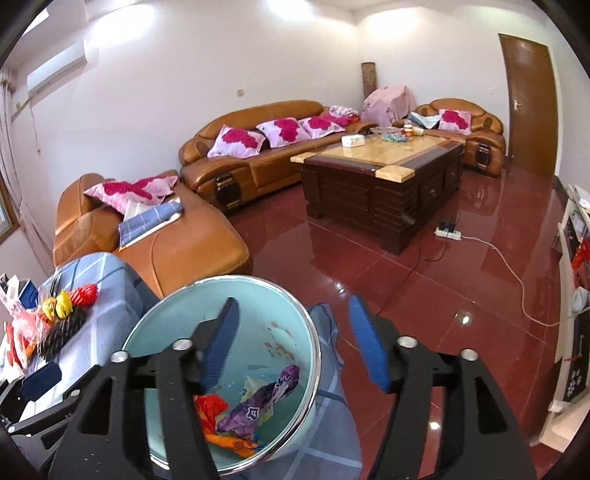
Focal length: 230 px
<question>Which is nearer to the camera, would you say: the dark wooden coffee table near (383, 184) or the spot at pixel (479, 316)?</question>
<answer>spot at pixel (479, 316)</answer>
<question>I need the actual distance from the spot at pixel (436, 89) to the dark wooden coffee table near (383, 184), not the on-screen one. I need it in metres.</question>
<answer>3.19</answer>
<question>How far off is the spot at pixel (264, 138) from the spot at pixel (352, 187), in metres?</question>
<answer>1.45</answer>
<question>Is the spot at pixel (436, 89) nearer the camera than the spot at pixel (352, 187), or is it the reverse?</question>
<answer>spot at pixel (352, 187)</answer>
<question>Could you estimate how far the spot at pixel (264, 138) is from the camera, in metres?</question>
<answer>2.19</answer>
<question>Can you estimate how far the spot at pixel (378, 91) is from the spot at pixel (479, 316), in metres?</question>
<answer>3.76</answer>
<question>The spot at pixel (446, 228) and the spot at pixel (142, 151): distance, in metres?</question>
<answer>2.79</answer>
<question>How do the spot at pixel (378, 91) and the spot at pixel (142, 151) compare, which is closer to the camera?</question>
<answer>spot at pixel (142, 151)</answer>
